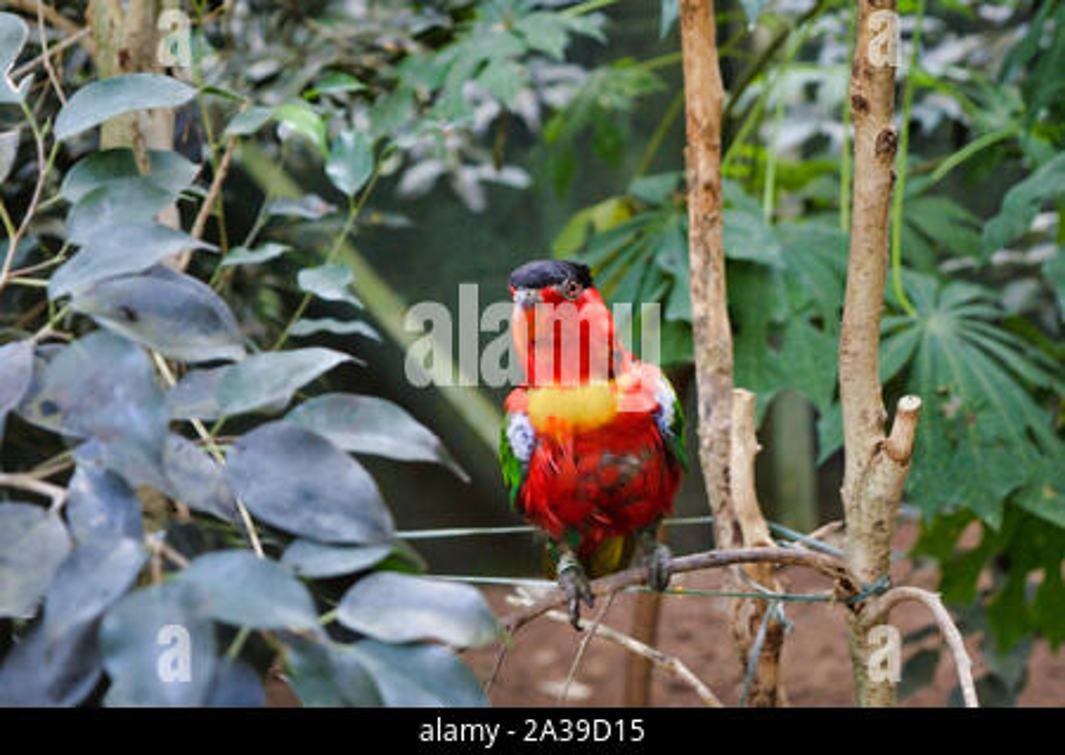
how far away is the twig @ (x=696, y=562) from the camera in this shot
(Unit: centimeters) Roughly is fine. Roughly 103 centimeters.
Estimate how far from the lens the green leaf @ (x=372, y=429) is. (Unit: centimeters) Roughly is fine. The depth is 87 centimeters.
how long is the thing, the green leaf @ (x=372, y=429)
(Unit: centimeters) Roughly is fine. close to 10 centimeters
